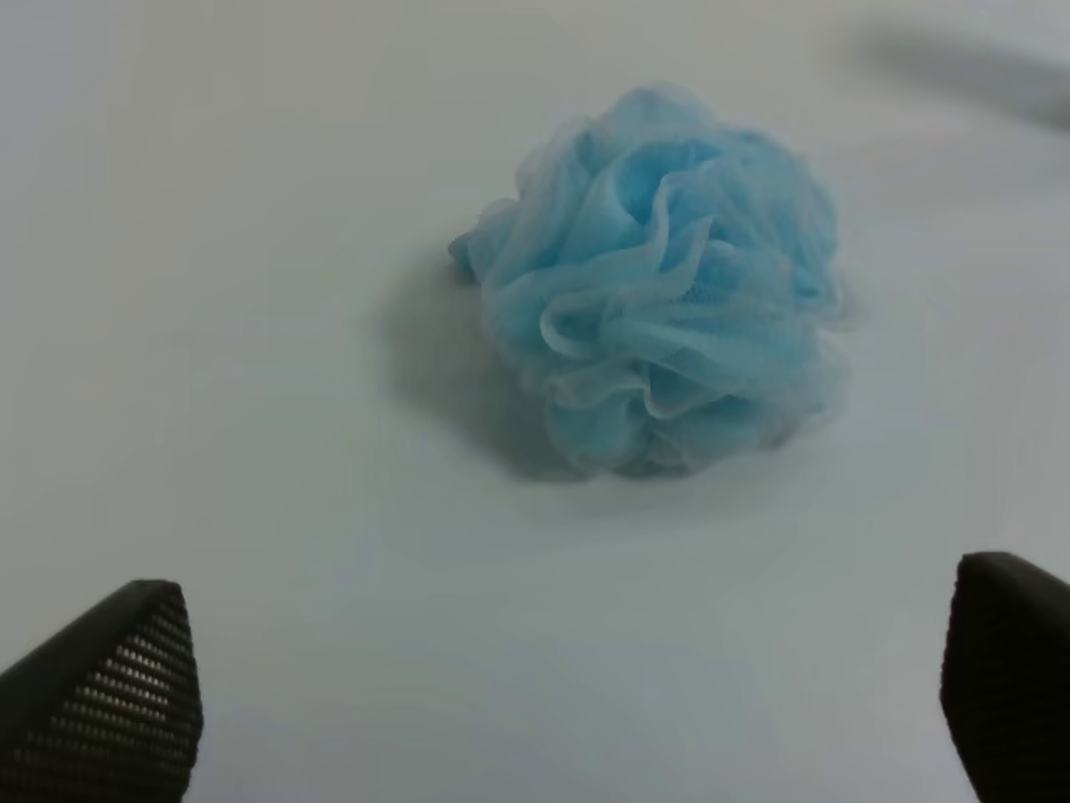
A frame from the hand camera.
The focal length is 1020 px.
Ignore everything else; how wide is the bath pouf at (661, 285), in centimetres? 13.1 centimetres
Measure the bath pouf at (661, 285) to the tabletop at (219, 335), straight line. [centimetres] 21.3 centimetres
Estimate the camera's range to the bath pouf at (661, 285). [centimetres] 34.2 centimetres
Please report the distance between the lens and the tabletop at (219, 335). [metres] 0.452 metres
